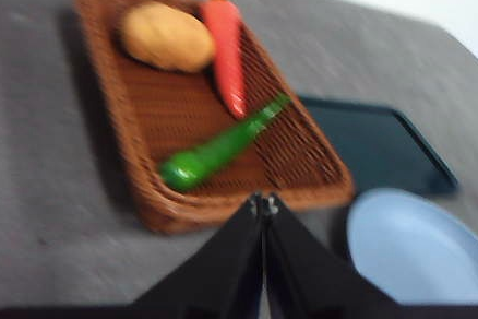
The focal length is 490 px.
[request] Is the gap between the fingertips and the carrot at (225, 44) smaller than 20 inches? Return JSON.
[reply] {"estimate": true}
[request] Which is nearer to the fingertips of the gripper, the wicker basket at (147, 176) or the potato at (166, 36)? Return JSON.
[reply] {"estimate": "wicker basket"}
